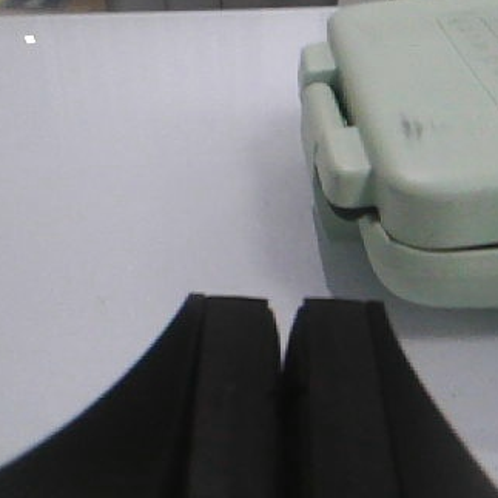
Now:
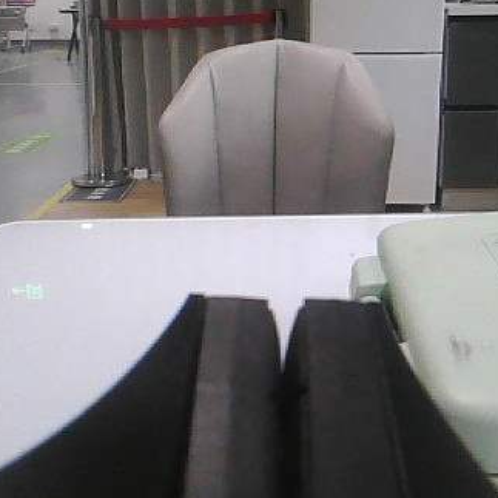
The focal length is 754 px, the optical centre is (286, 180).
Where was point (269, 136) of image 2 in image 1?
out of view
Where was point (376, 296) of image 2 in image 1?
[325, 83]
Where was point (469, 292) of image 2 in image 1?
[421, 73]
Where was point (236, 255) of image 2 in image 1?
[179, 51]
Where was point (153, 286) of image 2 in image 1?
[91, 84]
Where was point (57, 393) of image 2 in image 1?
out of view
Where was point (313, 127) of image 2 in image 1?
out of view
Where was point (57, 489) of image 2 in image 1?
on the gripper
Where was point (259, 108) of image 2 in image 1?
out of view
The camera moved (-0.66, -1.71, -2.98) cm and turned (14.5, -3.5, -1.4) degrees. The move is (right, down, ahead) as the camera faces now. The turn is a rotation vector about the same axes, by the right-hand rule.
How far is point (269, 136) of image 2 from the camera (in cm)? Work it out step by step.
Match in image 1: out of view, so can't triangulate
Estimated depth ≈ 166.9 cm
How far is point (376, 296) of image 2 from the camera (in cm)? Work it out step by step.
Match in image 1: (325, 83)
Lens distortion: small
Corrected for the turn = (325, 83) rotated by (-14.5, 3.5, 1.4) degrees = (372, 276)
Shift in y = 276 − 296 = -20 px
Pixels from centre = 276 − 180 = 96 px
Depth = (focal length × move down − pixels from centre × move ahead) ÷ shift = (754 × (-1.71) − 96 × (-2.98)) ÷ (-20) = (-1289.34 − (-286.08)) ÷ (-20) = -1003.26 ÷ (-20) = 50.2 cm
